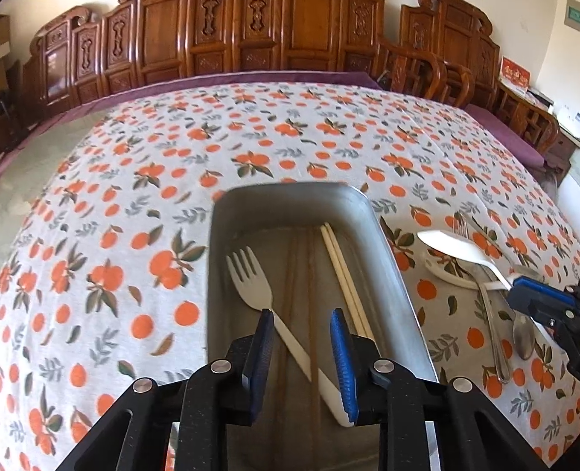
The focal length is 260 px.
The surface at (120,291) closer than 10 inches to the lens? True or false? True.
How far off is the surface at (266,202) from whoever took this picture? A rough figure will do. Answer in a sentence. I'd say 9 inches.
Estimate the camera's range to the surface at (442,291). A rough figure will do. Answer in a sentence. The surface at (442,291) sits about 8 inches away.
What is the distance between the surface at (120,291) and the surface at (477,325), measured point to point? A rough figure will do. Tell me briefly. Estimated: 13 inches.
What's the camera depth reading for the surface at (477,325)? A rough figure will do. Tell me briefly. Approximately 7 inches.
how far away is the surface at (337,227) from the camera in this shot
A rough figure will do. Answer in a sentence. It's about 10 inches away.
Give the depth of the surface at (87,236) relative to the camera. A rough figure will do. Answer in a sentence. I'd estimate 9 inches.
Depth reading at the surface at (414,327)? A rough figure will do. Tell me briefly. Roughly 5 inches from the viewpoint.
